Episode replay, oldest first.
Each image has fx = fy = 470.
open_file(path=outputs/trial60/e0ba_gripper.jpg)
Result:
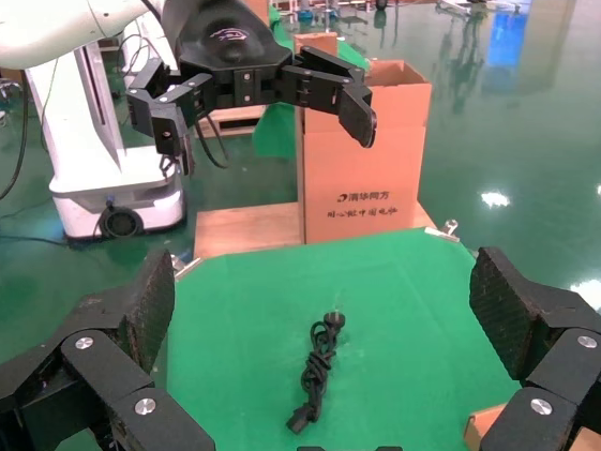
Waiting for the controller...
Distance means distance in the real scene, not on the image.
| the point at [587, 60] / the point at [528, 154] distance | 1.82 m. |
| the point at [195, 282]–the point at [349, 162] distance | 0.73 m. |
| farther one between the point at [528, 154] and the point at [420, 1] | The point at [420, 1]. |
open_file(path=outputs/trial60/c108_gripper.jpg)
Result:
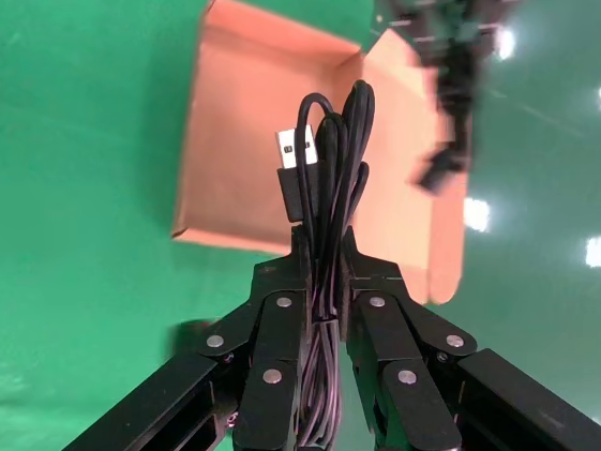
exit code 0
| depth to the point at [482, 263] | 0.63 m. |
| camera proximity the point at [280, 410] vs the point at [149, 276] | The point at [280, 410]. |
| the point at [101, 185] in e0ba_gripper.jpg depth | 1.92 m. |
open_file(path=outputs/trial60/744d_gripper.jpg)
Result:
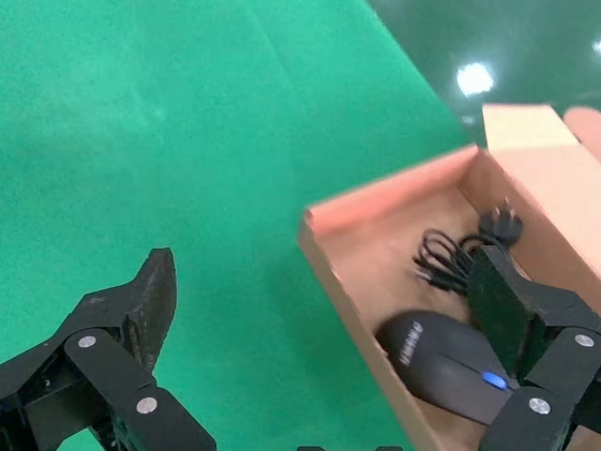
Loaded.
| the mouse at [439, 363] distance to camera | 0.31 m. |
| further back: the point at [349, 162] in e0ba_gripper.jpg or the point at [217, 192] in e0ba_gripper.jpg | The point at [217, 192] in e0ba_gripper.jpg. |
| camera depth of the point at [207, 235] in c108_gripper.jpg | 0.44 m. |
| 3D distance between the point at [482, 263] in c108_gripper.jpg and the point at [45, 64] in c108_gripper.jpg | 0.55 m. |
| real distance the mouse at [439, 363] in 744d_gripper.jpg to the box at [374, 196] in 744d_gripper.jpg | 0.13 m. |
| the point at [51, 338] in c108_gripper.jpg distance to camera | 0.39 m. |
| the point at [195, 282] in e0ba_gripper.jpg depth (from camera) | 0.87 m. |
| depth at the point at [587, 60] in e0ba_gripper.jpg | 3.42 m. |
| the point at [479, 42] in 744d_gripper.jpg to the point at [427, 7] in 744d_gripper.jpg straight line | 0.08 m. |
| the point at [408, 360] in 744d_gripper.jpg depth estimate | 0.31 m. |
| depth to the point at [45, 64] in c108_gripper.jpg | 0.41 m. |
